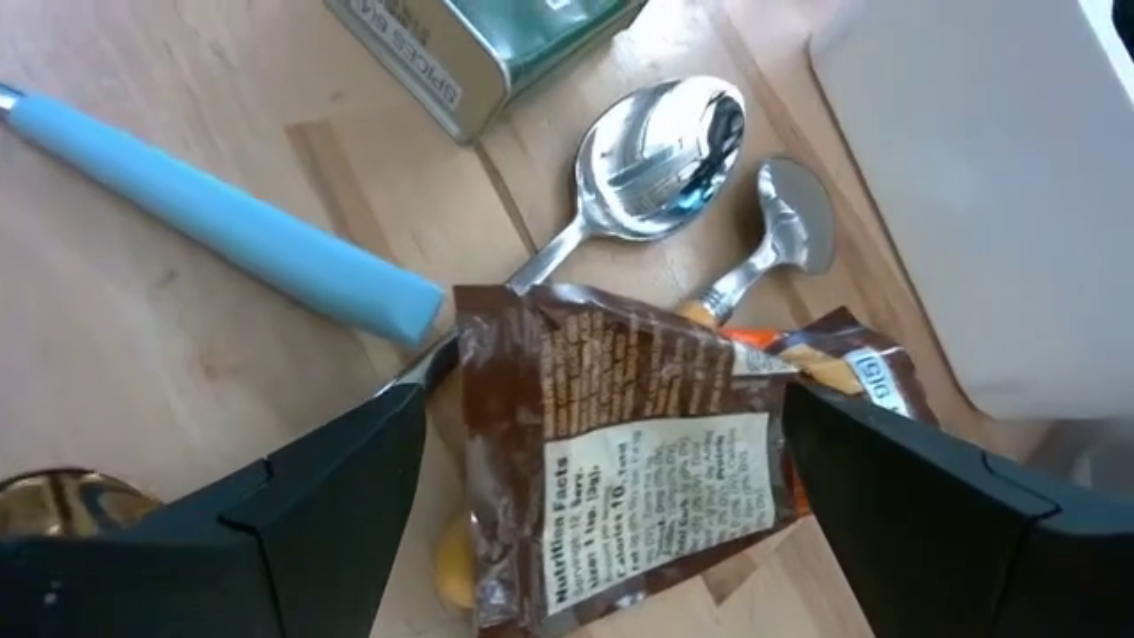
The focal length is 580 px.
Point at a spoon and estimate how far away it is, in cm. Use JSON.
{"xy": [660, 149], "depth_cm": 16.6}
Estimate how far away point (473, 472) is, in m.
0.117
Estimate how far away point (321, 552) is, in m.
0.071
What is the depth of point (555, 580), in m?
0.129
